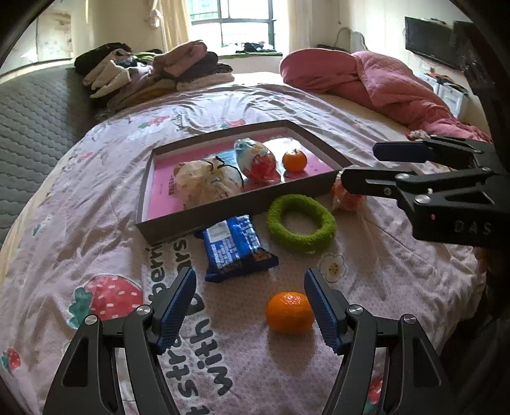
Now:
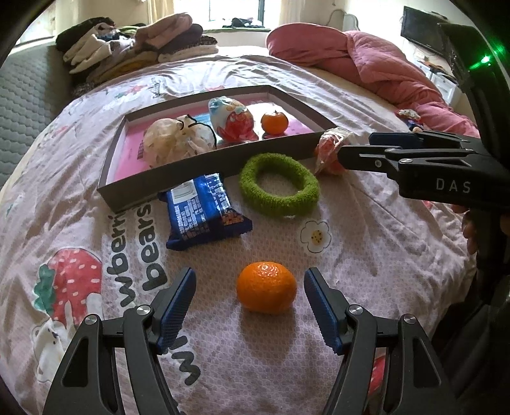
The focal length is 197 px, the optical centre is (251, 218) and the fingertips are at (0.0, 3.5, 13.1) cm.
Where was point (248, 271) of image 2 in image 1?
[275, 300]
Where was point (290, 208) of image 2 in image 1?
[310, 245]
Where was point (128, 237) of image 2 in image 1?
[167, 269]
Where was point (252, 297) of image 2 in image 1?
[278, 320]
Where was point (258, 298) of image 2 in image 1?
[283, 321]
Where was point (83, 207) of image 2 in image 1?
[118, 237]
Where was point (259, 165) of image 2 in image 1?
[283, 206]
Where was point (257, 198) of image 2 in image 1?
[282, 237]
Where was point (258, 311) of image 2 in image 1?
[282, 332]
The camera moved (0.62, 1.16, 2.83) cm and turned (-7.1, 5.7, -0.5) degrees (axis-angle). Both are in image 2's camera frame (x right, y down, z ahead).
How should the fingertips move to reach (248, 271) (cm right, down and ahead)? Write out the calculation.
Match in image 1: (275, 300)
Lens distortion: small
Without the rotation = (275, 300) rotated by (7.1, -5.7, 0.5) degrees = (254, 272)
Parallax in x = 254 − 248 = 6 px, too small to triangulate
Estimated depth ≈ 12.8 cm
Right of the camera = (x − centre x) × depth ÷ focal length = (248 − 251) × 12.8 ÷ 197 = -0.2 cm
Down from the camera = (y − centre y) × depth ÷ focal length = (271 − 218) × 12.8 ÷ 197 = 3.4 cm
From the fingertips = (right, down, depth) − fingertips = (-0.2, 3.4, 12.8) − (0.0, 3.5, 13.1) = (-0.2, -0.1, -0.3) cm
Would the fingertips close on that exact spot? yes
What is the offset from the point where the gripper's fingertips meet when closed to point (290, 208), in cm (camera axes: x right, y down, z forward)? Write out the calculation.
Match in image 1: (310, 245)
Lens distortion: too large to triangulate
Estimated depth ≈ 15.8 cm
Right of the camera = (x − centre x) × depth ÷ focal length = (290 − 251) × 15.8 ÷ 197 = 3.1 cm
Down from the camera = (y − centre y) × depth ÷ focal length = (208 − 218) × 15.8 ÷ 197 = -0.8 cm
From the fingertips = (right, down, depth) − fingertips = (3.1, -0.8, 15.8) − (0.0, 3.5, 13.1) = (3.1, -4.3, 2.7) cm
Would the fingertips close on that exact spot? no
